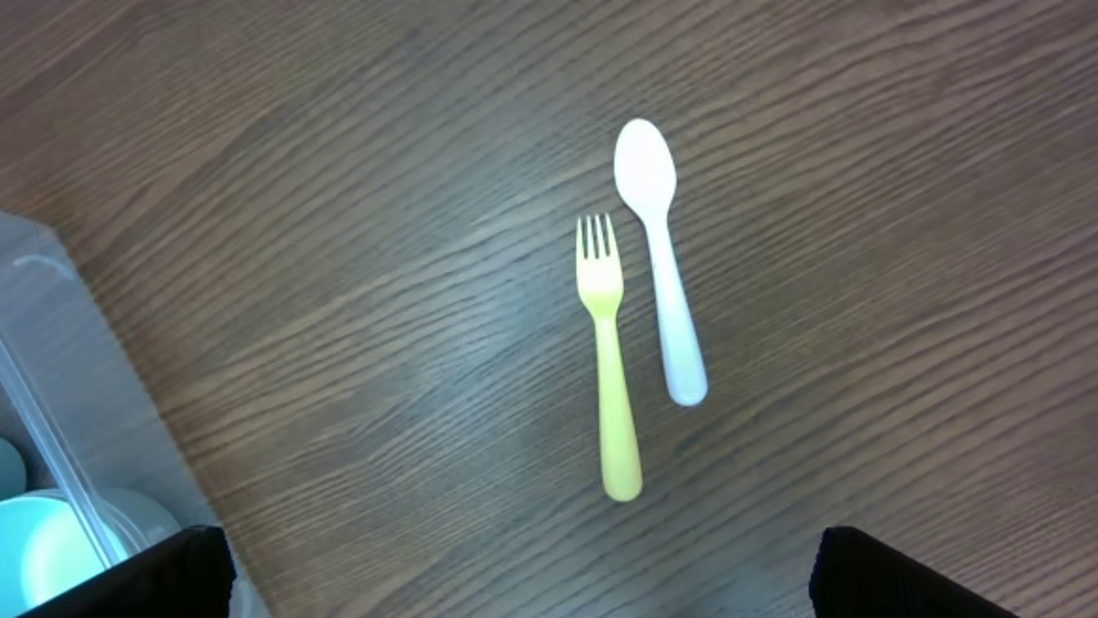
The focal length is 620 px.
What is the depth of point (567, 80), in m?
0.35
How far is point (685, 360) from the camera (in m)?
0.34
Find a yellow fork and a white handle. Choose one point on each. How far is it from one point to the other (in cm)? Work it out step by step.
Yellow fork: pixel (600, 271), depth ≈ 34.7 cm
White handle: pixel (679, 341), depth ≈ 34.2 cm
Gap across the image ≈ 5.9 cm
Depth gap = 34.7 - 34.2 = 0.5 cm
Total distance = √(gap across the image² + depth gap²) = √(5.9² + 0.5²) = 5.9 cm
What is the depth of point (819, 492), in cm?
34.3
